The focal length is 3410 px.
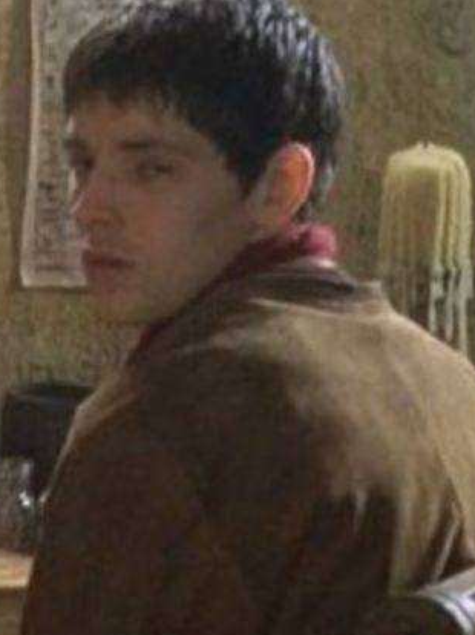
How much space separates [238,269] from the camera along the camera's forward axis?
287 cm

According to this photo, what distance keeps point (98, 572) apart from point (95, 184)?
386 millimetres

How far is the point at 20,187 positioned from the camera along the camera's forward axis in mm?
3838

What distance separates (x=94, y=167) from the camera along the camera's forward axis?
2.92m

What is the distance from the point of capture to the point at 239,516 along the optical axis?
8.75 ft

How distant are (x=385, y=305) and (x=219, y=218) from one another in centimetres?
16

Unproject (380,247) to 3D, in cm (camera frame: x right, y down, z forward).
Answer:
(16, -8, 389)

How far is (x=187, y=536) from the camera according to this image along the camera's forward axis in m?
2.67

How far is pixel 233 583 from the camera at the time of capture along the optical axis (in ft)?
8.72

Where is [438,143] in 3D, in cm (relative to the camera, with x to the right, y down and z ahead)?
(24, -21, 409)

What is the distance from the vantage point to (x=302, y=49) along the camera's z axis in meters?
2.91

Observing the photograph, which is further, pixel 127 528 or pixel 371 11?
pixel 371 11

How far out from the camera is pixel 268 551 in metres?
2.67

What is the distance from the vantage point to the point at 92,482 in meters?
2.70

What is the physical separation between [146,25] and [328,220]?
1.17 meters

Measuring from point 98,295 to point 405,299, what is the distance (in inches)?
37.7

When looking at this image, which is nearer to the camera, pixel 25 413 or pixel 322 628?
pixel 322 628

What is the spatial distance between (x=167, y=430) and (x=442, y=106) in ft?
4.80

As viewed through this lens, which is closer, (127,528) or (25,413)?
(127,528)

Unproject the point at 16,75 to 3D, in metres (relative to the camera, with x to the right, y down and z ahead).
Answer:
(-0.25, -0.27, 3.81)

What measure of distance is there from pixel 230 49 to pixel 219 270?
7.4 inches
